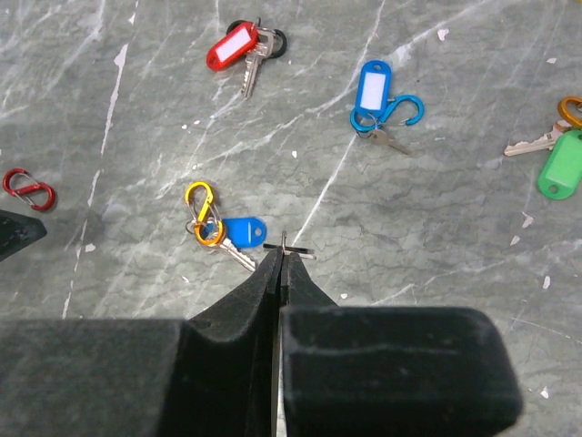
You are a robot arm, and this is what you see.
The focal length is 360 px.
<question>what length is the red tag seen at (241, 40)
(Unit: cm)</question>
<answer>5 cm</answer>
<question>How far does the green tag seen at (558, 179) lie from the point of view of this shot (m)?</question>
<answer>0.23 m</answer>
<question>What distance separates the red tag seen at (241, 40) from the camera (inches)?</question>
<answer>11 in</answer>
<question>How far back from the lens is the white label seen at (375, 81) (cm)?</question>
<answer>26 cm</answer>
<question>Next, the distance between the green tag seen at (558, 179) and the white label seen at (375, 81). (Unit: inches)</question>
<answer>5 in</answer>
